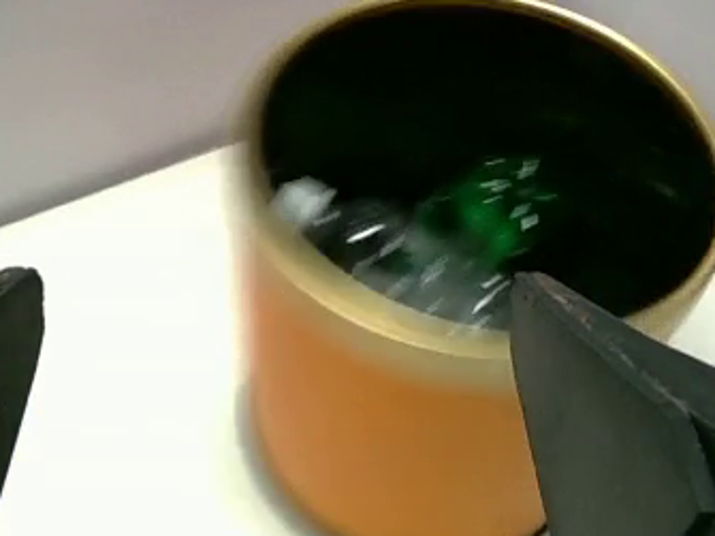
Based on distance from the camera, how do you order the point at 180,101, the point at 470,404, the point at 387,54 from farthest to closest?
1. the point at 180,101
2. the point at 387,54
3. the point at 470,404

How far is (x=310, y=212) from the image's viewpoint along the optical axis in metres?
0.462

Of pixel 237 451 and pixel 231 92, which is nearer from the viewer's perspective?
pixel 237 451

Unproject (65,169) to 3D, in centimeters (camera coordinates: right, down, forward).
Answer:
(-23.3, -7.8, 65.1)

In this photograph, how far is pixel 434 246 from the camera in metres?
0.491

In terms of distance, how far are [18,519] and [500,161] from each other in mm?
369

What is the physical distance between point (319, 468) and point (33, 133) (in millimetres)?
341

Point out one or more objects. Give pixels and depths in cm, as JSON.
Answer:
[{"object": "green plastic bottle", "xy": [485, 206], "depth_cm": 49.2}]

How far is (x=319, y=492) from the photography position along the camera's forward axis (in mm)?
478

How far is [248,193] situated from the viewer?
0.360 meters

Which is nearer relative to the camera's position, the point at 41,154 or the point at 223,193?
the point at 41,154

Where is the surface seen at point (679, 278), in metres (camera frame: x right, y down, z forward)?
(0.140, 0.004, 0.375)

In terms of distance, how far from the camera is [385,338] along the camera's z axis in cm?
31.8

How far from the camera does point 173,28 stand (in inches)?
23.77

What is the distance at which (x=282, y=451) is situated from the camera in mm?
480

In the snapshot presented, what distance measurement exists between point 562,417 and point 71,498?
479 mm

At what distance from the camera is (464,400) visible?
0.337 metres

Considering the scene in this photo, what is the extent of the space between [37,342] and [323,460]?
302 mm
